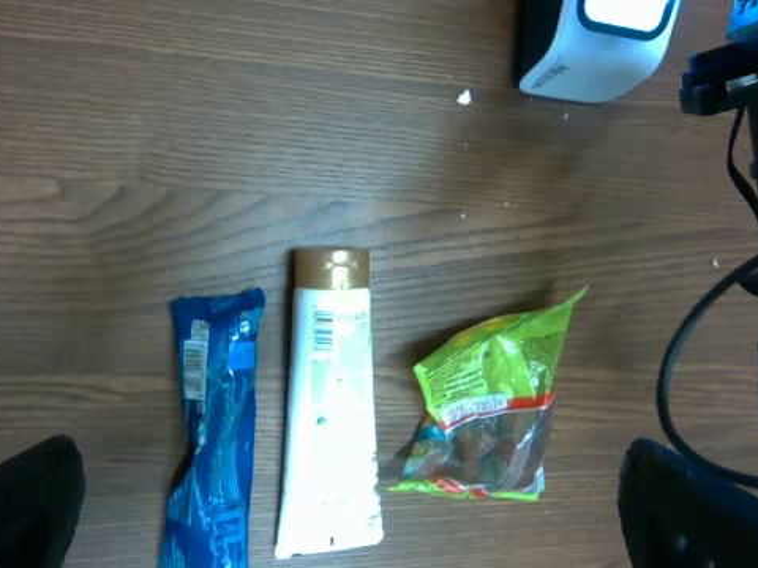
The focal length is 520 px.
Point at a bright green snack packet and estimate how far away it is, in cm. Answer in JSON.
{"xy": [485, 377], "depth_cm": 35.6}
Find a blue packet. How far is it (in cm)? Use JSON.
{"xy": [218, 321], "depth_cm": 32.1}
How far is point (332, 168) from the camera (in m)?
0.366
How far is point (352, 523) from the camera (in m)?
0.356
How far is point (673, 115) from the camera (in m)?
0.435
